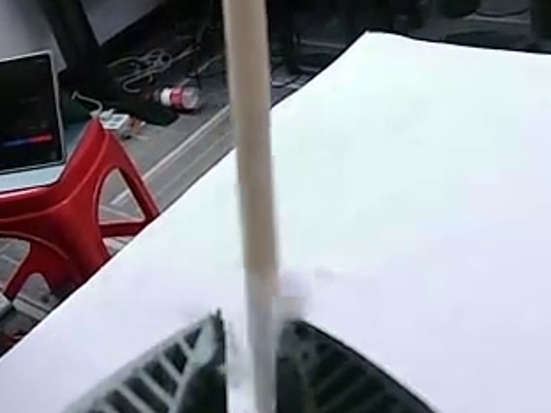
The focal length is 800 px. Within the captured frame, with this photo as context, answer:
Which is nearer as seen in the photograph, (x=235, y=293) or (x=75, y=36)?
(x=235, y=293)

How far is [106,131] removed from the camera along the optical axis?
145.3 centimetres

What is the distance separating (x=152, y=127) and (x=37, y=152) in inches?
36.99

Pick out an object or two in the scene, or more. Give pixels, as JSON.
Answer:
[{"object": "chopstick", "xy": [242, 27]}]

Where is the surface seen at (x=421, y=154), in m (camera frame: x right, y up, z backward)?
(0.110, 0.039, -0.599)

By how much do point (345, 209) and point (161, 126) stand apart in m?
1.75

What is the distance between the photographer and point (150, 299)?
54.8cm

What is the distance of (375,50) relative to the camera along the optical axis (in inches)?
29.35

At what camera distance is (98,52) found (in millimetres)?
2348

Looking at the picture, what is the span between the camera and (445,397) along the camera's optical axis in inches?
16.76

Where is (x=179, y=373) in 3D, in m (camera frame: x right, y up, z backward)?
(-0.014, -0.024, -0.114)

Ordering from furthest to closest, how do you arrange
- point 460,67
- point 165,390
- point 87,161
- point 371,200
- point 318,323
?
point 87,161 > point 460,67 > point 371,200 > point 318,323 > point 165,390

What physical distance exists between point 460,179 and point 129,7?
6.946ft

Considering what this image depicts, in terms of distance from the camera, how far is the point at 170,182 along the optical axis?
2.02 m

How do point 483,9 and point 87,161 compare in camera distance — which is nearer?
point 87,161

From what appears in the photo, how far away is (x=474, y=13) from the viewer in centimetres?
230.0

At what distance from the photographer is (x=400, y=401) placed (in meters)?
0.10

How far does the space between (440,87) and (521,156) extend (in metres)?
0.12
